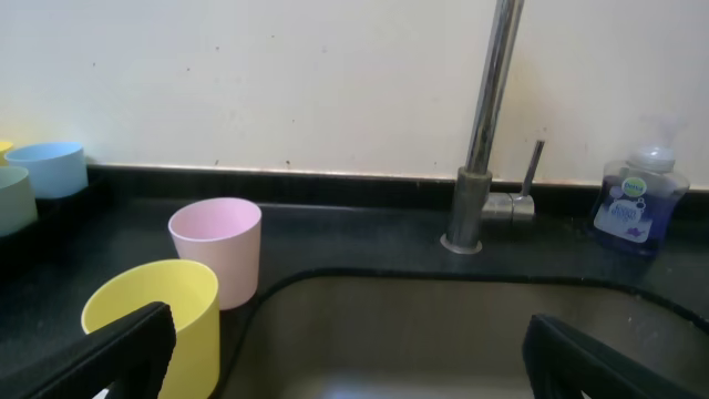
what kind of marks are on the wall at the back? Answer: small dark specks
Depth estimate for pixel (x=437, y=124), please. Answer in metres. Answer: 0.468
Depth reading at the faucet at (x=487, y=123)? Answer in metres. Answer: 0.364
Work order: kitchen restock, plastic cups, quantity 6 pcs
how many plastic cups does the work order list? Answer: 6 pcs
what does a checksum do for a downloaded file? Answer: It lets you check that the file wasn't corrupted or changed along the way.
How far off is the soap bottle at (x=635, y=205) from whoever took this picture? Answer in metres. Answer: 0.432
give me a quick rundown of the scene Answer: A dark countertop with a sink sits against a white wall, with a metal faucet behind the basin. Plain pastel cups are on the left and a pump soap bottle with purple liquid is on the right. Two dark gripper fingers show at the bottom edge.
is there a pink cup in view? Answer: yes, there is
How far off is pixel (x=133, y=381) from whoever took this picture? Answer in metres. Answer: 0.083
